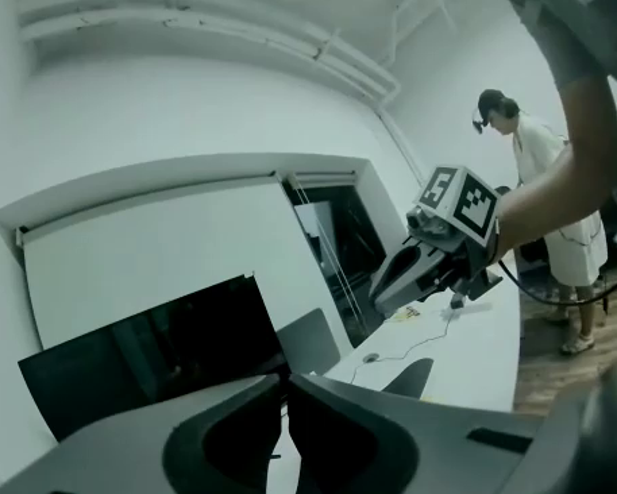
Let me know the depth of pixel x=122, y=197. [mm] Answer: Its depth is about 631 mm.
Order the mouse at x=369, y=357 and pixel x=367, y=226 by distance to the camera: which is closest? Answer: Looks like the mouse at x=369, y=357.
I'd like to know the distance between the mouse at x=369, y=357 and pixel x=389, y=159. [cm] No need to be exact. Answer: Close to 181 cm.
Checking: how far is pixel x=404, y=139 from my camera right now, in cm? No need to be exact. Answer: Approximately 225 cm.
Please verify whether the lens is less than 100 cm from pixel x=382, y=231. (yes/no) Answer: No
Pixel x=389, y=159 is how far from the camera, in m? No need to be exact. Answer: Around 1.88 m.
